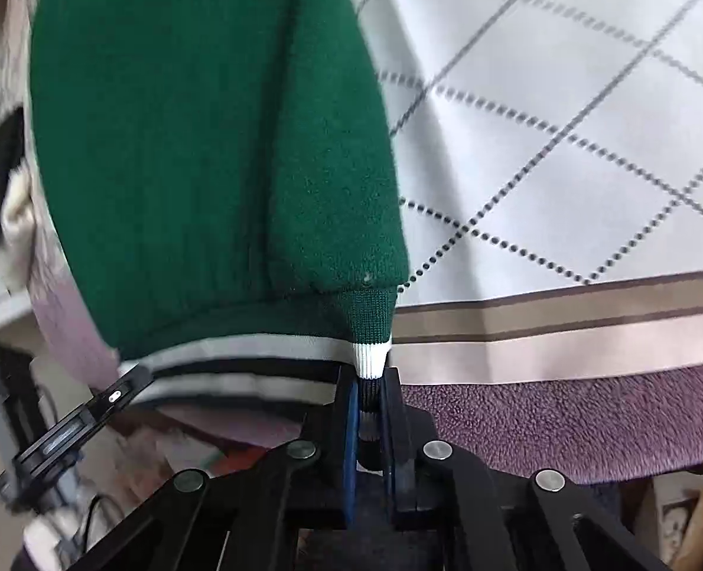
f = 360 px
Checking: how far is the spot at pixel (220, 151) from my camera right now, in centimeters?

Around 12.0 cm.

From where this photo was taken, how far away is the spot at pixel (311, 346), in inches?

Depth: 5.0 in.

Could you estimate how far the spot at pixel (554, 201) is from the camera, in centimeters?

The depth is 10.2 cm.

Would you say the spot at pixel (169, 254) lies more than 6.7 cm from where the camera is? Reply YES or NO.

YES.

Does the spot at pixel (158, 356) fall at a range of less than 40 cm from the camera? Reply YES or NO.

YES.

